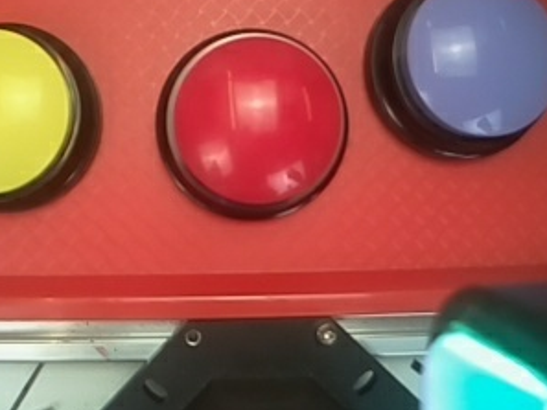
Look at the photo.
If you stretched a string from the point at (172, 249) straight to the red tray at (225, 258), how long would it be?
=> roughly 2.6 centimetres
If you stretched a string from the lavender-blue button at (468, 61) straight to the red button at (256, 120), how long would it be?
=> roughly 9.6 centimetres
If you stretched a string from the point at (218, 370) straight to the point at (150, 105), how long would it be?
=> roughly 12.6 centimetres
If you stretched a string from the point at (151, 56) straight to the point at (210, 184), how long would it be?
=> roughly 7.2 centimetres
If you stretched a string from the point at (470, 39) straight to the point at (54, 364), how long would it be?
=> roughly 24.3 centimetres
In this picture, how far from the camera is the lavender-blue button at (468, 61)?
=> The camera is 26.8 centimetres from the lavender-blue button at (468, 61).
